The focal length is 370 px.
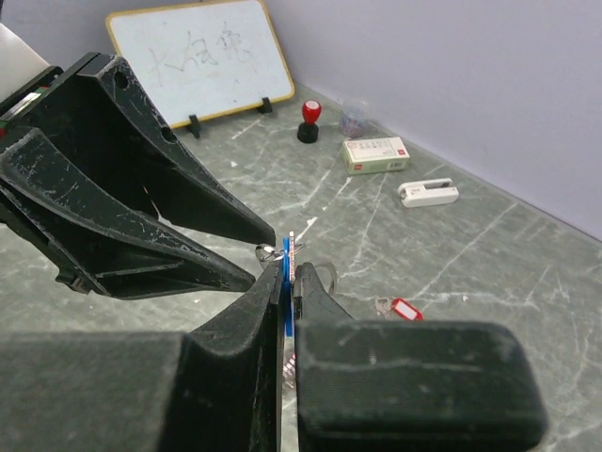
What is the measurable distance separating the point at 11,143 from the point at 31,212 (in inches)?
1.19

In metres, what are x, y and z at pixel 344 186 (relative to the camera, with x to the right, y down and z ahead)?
(0.065, -0.064, 0.655)

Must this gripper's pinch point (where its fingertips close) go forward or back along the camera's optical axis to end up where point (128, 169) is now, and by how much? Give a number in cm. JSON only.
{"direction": "forward", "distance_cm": 5.0}

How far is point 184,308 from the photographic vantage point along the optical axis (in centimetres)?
49.2

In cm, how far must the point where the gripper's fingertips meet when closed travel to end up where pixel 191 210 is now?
9.6

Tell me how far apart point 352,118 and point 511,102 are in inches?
10.69

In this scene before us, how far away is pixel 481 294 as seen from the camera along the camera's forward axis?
1.841ft

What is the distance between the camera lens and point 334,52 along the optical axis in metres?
0.742

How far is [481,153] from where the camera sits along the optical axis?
0.701 meters

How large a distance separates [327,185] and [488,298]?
0.314 metres

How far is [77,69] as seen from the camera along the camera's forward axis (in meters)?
0.161

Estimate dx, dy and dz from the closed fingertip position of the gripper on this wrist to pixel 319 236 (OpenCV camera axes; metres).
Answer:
(0.021, 0.004, 0.436)

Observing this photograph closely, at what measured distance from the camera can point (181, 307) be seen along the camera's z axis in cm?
49.2

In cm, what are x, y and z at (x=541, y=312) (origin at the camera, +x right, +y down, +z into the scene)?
(35.4, 13.5, 55.6)

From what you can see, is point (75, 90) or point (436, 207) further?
point (436, 207)

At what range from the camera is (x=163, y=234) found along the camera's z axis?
0.171 m

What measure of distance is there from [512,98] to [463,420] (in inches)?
27.49

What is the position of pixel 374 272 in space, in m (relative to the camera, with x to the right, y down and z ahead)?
(0.101, 0.074, 0.560)

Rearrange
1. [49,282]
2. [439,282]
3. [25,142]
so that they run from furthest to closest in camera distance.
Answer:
[439,282] > [49,282] > [25,142]

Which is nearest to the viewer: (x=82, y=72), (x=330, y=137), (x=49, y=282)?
(x=82, y=72)

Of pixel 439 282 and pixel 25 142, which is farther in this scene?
pixel 439 282

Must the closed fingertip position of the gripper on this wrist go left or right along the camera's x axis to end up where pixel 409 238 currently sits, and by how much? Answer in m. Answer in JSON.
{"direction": "right", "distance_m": 0.170}

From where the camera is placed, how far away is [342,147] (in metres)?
0.683

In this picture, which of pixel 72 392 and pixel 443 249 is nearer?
pixel 72 392

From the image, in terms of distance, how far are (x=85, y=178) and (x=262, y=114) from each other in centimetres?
62.1

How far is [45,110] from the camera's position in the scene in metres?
0.151

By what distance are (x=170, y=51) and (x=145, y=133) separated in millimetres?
574
